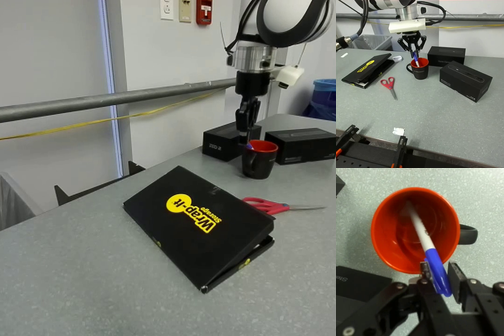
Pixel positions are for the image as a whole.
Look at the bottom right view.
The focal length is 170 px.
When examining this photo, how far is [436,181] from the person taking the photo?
0.236 metres

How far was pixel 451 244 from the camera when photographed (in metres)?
0.183

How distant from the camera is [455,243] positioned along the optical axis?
0.176m

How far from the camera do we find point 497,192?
24.4 centimetres

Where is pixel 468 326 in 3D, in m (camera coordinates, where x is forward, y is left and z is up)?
(0.088, -0.024, -0.037)

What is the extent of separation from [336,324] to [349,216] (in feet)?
0.502

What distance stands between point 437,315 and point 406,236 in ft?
0.548

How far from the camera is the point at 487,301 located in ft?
0.325

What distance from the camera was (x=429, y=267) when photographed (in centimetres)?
15.2

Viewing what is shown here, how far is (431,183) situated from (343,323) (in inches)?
8.22

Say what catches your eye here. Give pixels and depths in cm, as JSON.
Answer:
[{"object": "pen", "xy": [423, 236], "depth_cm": 18.7}, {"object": "mug cup", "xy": [387, 236], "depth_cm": 20.7}]

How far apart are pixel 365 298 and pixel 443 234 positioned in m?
0.130

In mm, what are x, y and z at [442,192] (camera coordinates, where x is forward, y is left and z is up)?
(241, -30, 83)

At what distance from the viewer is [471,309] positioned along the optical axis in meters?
0.109

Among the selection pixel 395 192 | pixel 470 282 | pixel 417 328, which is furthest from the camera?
pixel 395 192

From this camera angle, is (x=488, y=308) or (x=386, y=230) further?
(x=386, y=230)

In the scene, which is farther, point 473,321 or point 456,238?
point 456,238

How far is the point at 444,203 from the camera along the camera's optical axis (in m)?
0.165
